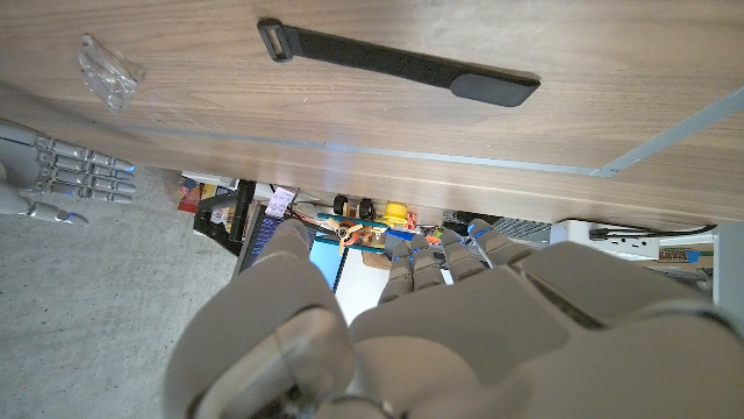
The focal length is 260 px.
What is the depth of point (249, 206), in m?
0.824
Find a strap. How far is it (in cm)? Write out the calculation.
Pixel: (395, 62)
Opposite edges: (262, 37), (529, 95)
Span in pixels = sqrt((529 - 262)**2 + (95 - 37)**2) = 273 px
True span ~ 20.0 cm
Depth = focal length * true span / span in pixels = 260 * 20.0 / 273 = 19.0 cm
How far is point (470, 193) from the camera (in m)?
0.442
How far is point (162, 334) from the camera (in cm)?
115.9
